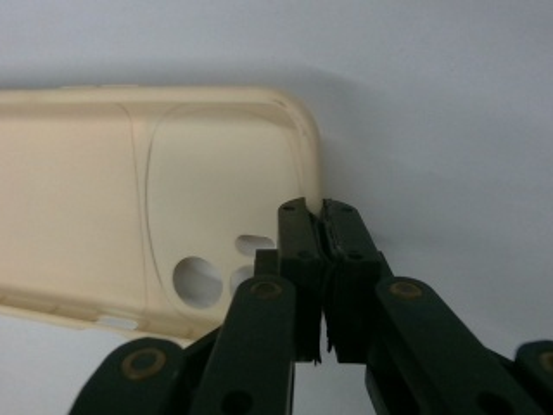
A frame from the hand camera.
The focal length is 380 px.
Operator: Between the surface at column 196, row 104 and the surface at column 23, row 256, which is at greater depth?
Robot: The surface at column 23, row 256.
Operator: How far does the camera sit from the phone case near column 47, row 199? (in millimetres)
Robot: 108 millimetres.
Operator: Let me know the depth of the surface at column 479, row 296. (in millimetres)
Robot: 121 millimetres.
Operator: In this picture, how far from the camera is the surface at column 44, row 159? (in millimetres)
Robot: 103 millimetres.
